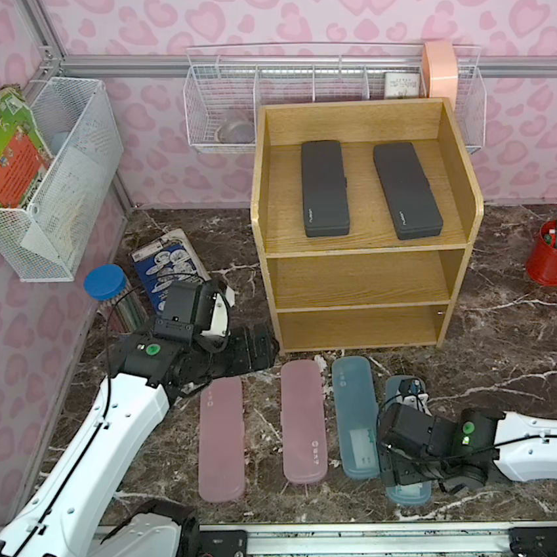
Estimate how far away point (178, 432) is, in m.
0.879
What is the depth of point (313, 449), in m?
0.840
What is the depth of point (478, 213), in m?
0.686
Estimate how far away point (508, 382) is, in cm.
93.3
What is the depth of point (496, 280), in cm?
109.0
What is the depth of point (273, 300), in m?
0.823
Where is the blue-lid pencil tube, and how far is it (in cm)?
(121, 309), 87.5 cm
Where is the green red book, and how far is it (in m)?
(0, 157), 0.733 m
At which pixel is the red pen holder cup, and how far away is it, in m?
(554, 254), 1.027 m
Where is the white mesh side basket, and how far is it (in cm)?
(45, 239), 73.6 cm
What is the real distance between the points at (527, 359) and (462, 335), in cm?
13.2
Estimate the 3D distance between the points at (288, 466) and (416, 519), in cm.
22.4
